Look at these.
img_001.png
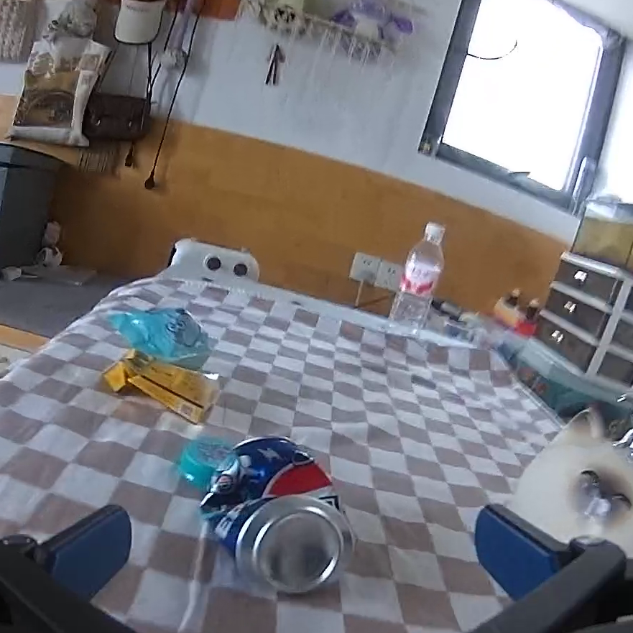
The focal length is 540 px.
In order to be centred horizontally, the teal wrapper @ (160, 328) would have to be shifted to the right.
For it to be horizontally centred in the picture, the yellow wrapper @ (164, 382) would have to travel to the right.
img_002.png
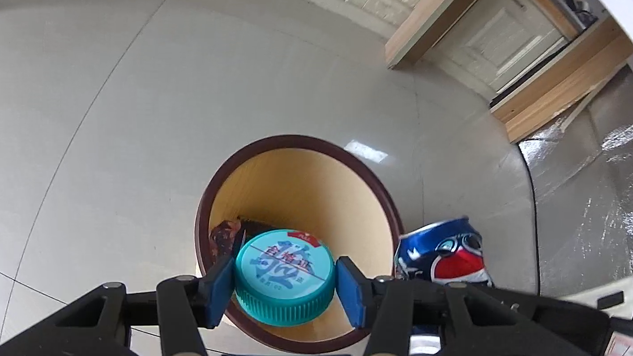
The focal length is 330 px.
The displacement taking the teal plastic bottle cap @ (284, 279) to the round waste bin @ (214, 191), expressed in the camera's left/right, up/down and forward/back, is 7.4cm left, 3.3cm up and 21.2cm forward.
